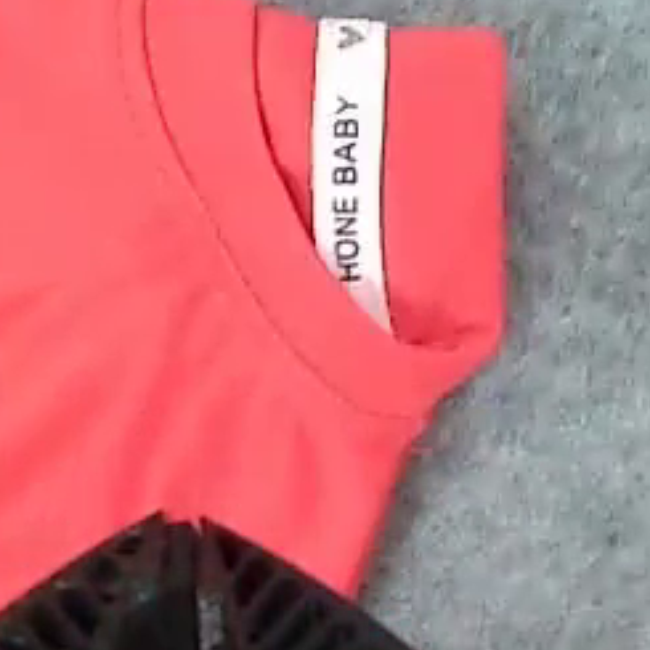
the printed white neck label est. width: 1.1 cm
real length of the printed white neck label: 4.4 cm
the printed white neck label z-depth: 19.3 cm
